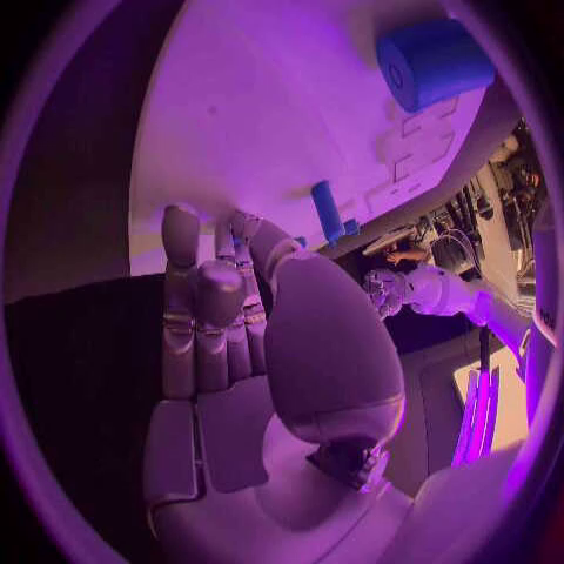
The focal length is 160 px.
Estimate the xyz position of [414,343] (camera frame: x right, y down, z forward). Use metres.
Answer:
(2.210, 0.811, 1.937)

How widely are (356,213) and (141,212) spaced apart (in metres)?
0.268

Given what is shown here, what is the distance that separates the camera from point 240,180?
3.53 inches

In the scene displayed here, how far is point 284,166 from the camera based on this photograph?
0.092 meters

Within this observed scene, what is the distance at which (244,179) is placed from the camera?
0.297 ft

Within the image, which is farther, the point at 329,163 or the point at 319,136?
the point at 329,163

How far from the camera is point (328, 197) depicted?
0.110 m

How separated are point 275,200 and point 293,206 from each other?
0.026 m

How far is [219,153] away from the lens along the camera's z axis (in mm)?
67

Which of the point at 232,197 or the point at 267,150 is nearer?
the point at 267,150

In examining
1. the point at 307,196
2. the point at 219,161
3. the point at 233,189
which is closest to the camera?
the point at 219,161

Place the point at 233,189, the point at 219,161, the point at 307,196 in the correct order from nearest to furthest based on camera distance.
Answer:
the point at 219,161 < the point at 233,189 < the point at 307,196

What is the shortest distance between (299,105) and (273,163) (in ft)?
0.113

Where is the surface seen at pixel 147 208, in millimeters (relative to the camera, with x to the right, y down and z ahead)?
(-79, -35, 72)

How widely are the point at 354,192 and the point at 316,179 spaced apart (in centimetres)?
7.6

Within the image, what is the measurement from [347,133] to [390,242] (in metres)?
1.730

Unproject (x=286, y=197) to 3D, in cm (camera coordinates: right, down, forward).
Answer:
(0.7, -5.7, 12.6)

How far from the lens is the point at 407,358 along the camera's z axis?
192.4 cm

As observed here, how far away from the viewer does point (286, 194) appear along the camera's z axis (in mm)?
122

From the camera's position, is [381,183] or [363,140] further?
[381,183]

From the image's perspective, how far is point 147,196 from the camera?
65 millimetres

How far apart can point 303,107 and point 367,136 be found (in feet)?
0.210

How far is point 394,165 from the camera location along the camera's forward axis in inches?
3.92
